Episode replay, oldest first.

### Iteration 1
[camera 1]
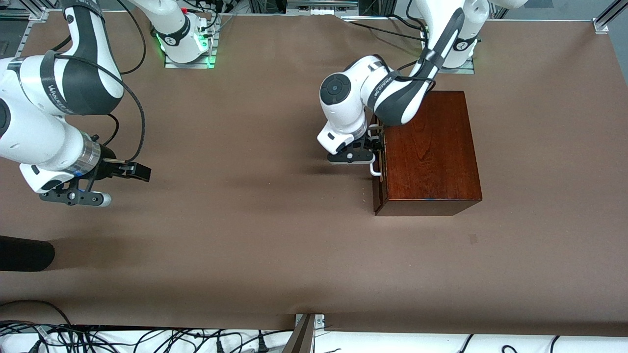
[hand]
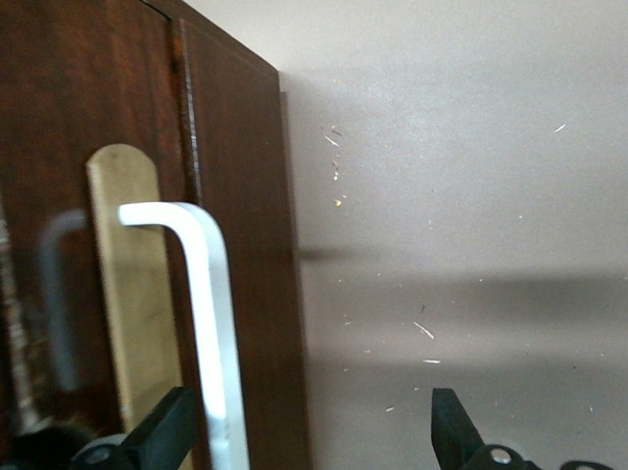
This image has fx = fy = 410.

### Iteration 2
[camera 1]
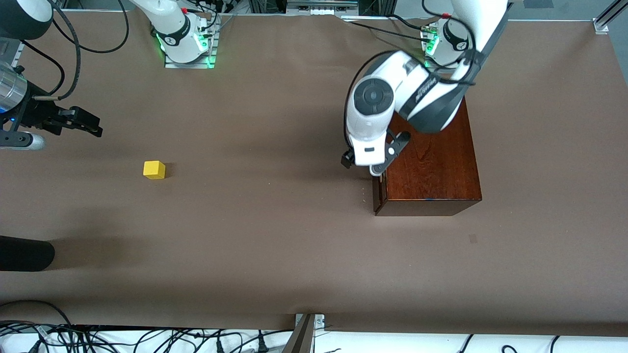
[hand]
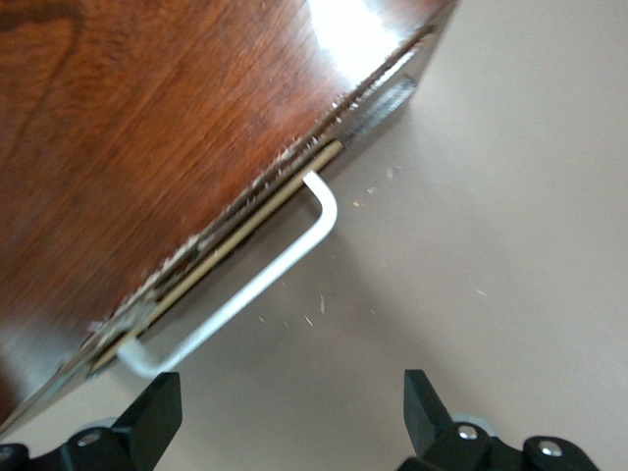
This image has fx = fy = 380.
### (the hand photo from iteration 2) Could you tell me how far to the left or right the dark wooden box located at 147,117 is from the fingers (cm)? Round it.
left: 6

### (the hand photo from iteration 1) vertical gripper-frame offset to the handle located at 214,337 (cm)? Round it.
up: 3

